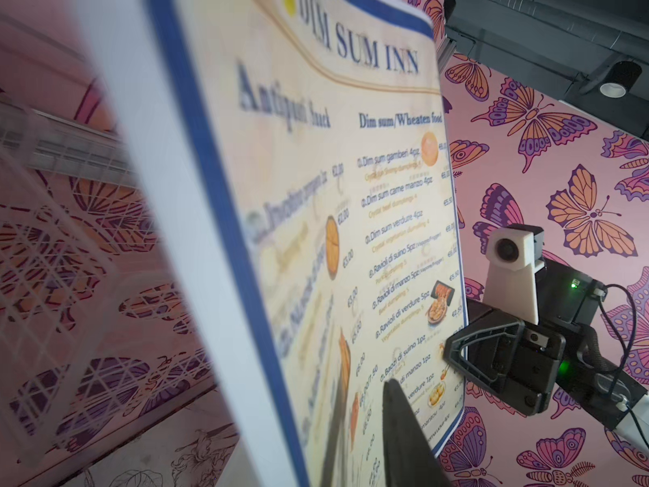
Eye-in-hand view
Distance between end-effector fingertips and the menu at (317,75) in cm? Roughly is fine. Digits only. 10
